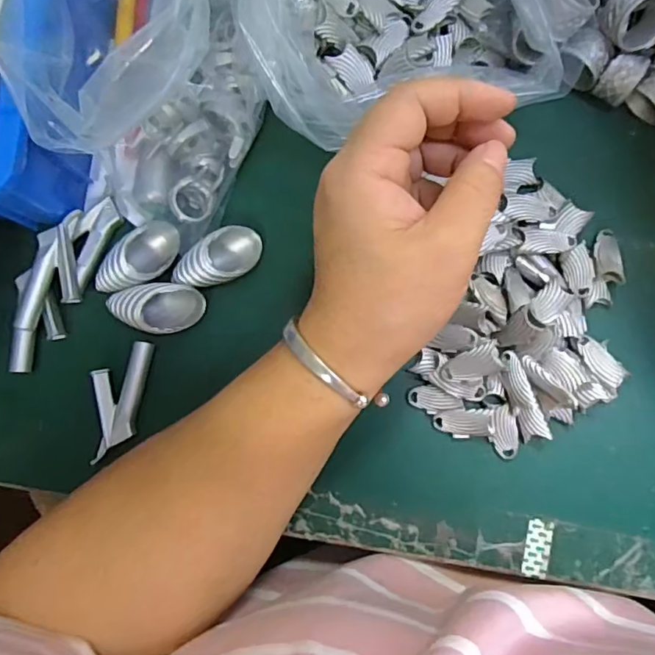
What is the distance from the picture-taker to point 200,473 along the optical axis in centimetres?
21.9

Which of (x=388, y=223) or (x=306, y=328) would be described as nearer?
(x=388, y=223)

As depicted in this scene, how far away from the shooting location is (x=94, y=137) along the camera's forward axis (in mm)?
215

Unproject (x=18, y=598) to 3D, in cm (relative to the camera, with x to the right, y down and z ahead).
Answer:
(-12.3, 10.8, 22.0)

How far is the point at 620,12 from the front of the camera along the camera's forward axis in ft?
0.844

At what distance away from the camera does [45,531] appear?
231mm

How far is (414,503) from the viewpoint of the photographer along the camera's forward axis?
280 mm

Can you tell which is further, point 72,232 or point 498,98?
point 72,232

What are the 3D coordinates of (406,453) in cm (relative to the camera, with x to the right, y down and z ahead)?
(4.1, 6.6, 28.3)

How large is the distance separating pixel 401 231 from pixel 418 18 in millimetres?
145

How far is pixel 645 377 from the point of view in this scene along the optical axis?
0.280 metres

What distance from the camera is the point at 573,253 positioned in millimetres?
278

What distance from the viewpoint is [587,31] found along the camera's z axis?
0.898 ft

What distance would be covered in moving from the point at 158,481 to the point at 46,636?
0.065 metres

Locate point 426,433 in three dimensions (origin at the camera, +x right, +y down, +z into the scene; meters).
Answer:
(0.052, 0.055, 0.282)

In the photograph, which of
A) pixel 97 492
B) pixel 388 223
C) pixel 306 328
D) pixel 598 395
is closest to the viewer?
pixel 388 223

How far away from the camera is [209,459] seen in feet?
0.720

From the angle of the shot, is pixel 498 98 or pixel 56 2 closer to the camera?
pixel 498 98

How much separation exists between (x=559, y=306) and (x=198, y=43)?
0.206 meters

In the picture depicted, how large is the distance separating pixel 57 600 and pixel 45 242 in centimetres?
16.5

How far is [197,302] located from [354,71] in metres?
0.143

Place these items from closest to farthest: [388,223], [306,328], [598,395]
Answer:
[388,223]
[306,328]
[598,395]

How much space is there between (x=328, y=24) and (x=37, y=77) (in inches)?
5.28
